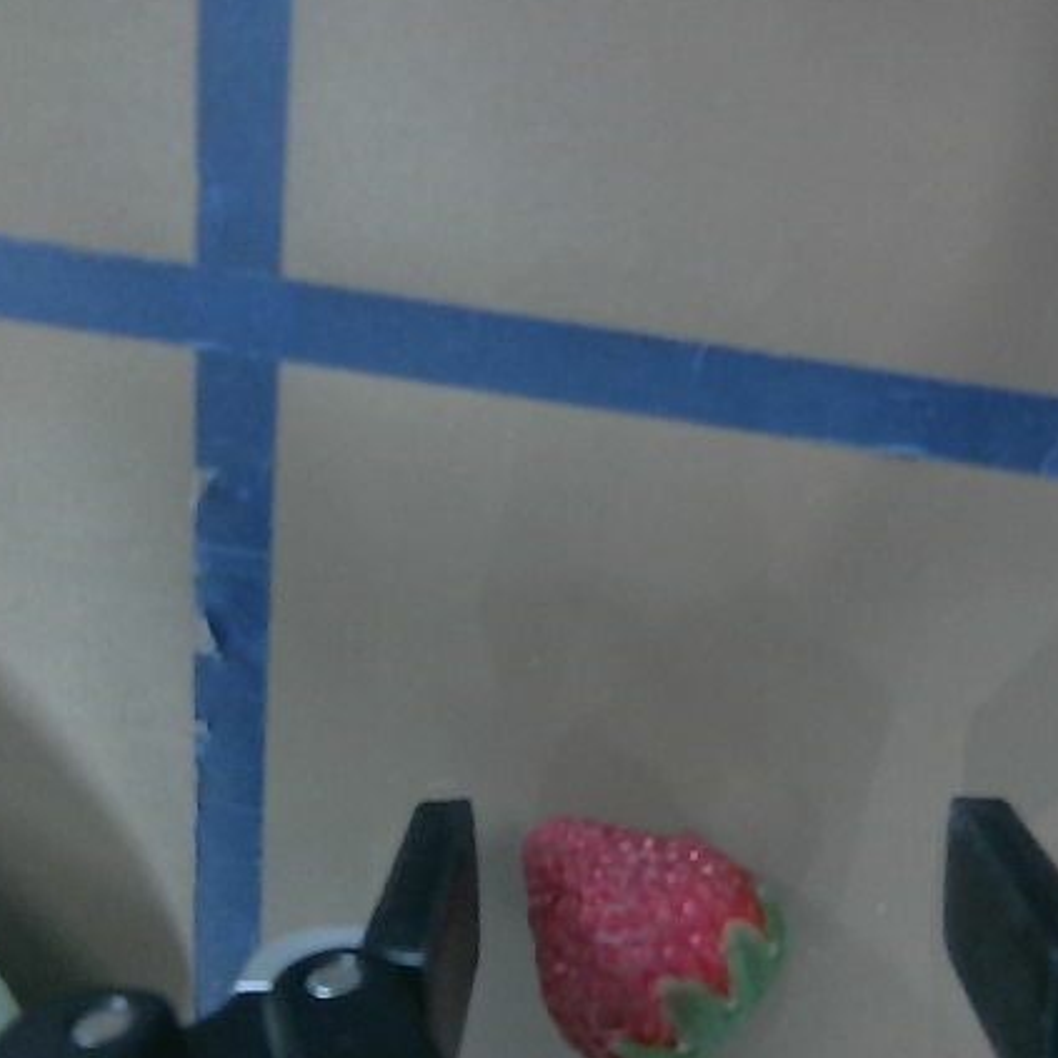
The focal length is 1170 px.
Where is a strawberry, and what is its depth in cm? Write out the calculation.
Pixel: (661, 944)
Opposite edges: (529, 836), (731, 1026)
Size in pixels = √((731 - 529)² + (1026 - 836)²) = 277 px
Actual size ≈ 3.6 cm
Depth = focal length · actual size / size in pixels = 1170 · 3.6 / 277 = 15.2 cm
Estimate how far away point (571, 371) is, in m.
0.136
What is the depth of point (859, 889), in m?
0.164
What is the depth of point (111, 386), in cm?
13.9
